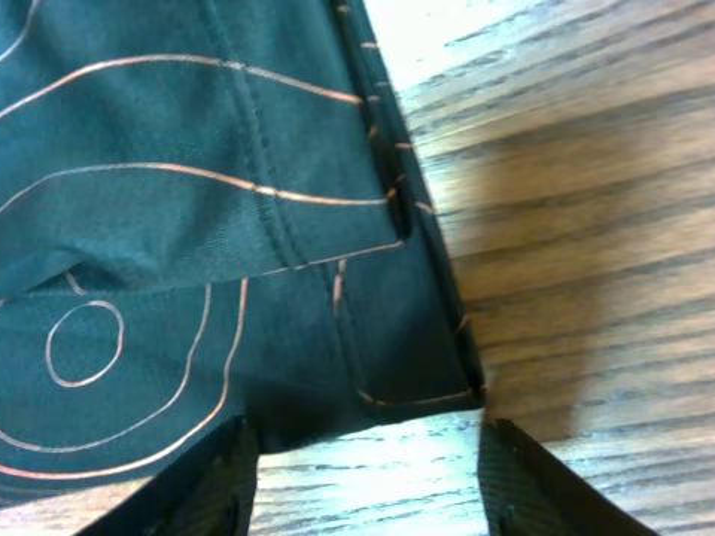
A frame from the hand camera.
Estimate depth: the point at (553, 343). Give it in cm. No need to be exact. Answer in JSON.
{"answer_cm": 9}
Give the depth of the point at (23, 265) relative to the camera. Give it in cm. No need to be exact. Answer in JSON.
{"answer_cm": 10}
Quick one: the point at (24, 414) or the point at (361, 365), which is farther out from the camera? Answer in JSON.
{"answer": "point at (24, 414)"}
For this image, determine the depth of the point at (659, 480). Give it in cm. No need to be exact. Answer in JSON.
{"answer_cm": 10}
